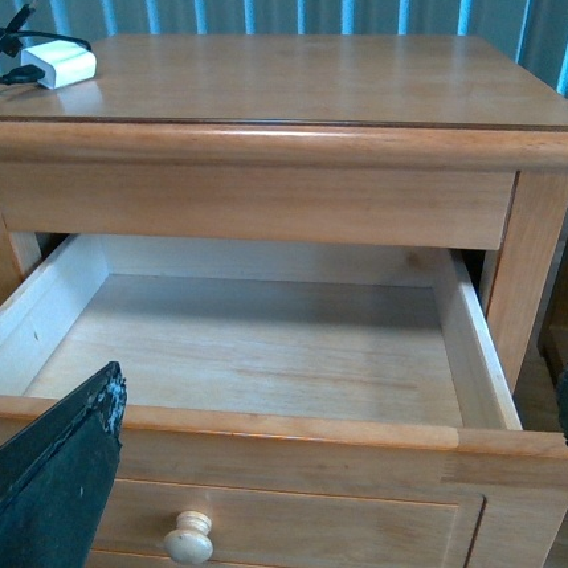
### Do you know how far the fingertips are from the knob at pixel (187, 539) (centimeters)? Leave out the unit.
20.9

